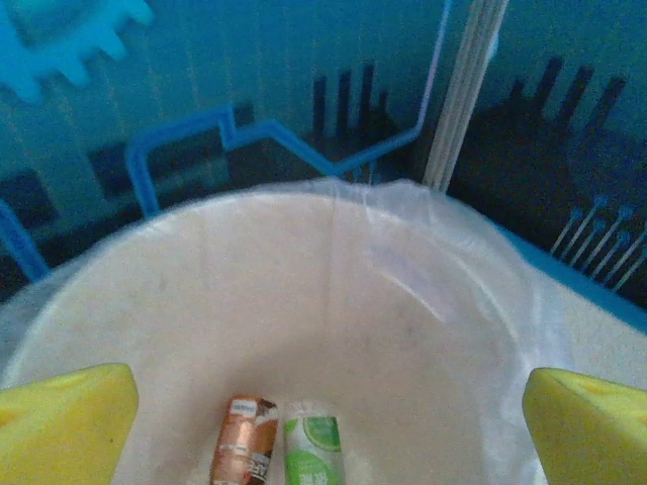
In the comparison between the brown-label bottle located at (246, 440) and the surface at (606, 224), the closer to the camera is the brown-label bottle located at (246, 440).
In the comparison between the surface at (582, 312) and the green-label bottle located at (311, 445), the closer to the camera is the green-label bottle located at (311, 445).
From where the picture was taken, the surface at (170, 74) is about 351 mm away.
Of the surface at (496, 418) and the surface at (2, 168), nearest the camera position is the surface at (496, 418).
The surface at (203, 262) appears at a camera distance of 306 mm.
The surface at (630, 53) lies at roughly 502 mm from the camera.
